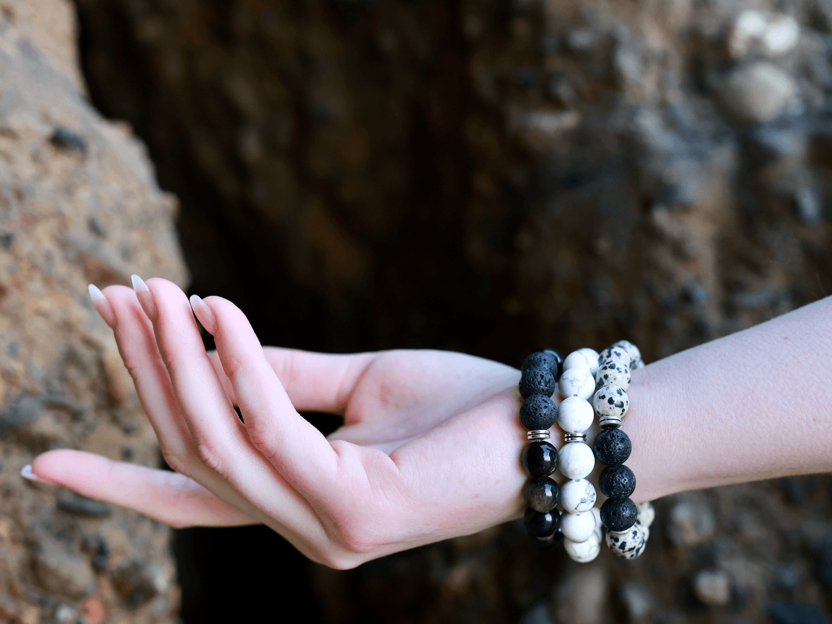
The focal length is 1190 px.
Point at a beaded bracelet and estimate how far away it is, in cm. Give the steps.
Location: (618, 453)
Edges: (611, 347), (626, 558)
Apparent size = sqrt((626 - 611)^2 + (558 - 347)^2) = 212 px
True size ≈ 6.5 cm
Depth = focal length * true size / apparent size = 1190 * 6.5 / 212 = 36.5 cm
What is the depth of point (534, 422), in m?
0.357
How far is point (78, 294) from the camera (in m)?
0.475
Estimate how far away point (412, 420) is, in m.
0.386
